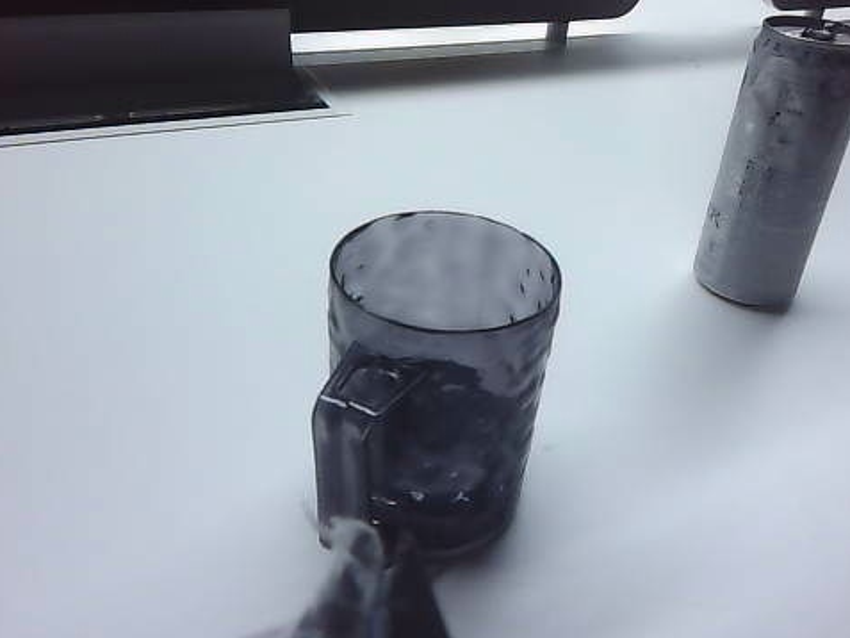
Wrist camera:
> If the arms must not cross, with one working from the image's left and the other from its right, which object goes to the right arm, the cup at 442,298 or the can at 811,63?
The can
> If the arm was aimed at the cup at 442,298 but stopped at the can at 811,63, on which side of its target did it miss, left or right?
Right
> If pixels are streamed from the bottom row upward, does the cup at 442,298 arrive before the can at 811,63?
Yes
